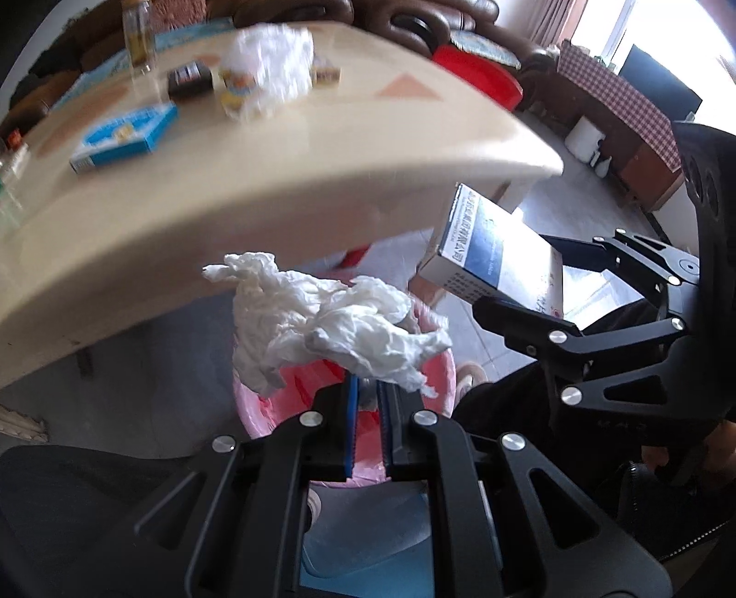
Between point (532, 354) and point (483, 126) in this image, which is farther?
point (483, 126)

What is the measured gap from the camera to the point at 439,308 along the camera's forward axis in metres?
0.671

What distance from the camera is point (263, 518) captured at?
41mm

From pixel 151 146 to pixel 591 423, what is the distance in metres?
0.309

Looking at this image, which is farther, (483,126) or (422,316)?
(422,316)

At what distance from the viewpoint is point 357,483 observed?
246 millimetres

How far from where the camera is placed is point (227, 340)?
0.556m

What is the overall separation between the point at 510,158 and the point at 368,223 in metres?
0.162

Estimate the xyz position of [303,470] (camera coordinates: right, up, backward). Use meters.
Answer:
(-0.016, -0.044, -0.060)

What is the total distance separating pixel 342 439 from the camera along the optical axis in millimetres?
72

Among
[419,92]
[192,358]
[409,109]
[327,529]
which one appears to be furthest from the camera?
[192,358]

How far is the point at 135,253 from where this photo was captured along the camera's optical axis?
0.432 feet

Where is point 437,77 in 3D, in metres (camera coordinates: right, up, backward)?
(0.104, 0.329, -0.324)

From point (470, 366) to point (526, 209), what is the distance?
768 mm

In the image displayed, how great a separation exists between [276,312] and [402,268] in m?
0.630

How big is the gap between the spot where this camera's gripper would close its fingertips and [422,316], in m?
0.227

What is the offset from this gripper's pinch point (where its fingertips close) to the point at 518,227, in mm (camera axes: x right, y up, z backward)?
(86, 74, -12)

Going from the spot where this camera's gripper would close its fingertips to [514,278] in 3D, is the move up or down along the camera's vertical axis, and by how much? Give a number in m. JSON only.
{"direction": "up", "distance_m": 0.043}

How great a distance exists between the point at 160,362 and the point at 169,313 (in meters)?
0.120

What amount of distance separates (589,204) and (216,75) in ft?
5.712

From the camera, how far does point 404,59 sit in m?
0.357

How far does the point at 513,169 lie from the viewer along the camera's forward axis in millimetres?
246

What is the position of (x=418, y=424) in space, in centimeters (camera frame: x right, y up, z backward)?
(1.4, -3.6, -7.3)

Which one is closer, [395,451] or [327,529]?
[395,451]

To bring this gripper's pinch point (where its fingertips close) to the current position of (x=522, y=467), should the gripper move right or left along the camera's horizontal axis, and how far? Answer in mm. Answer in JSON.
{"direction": "right", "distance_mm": 38}

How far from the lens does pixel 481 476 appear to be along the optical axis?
6.2cm

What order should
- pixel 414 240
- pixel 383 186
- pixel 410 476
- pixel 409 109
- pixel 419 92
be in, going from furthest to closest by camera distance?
pixel 414 240, pixel 419 92, pixel 409 109, pixel 383 186, pixel 410 476
